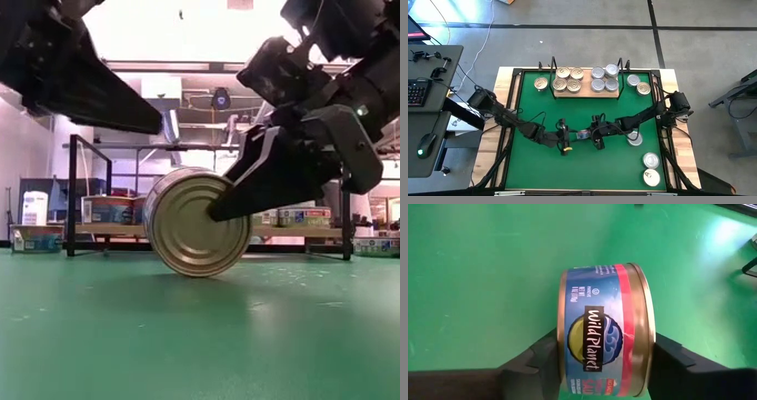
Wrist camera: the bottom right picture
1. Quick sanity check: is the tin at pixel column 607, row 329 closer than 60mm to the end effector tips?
Yes.
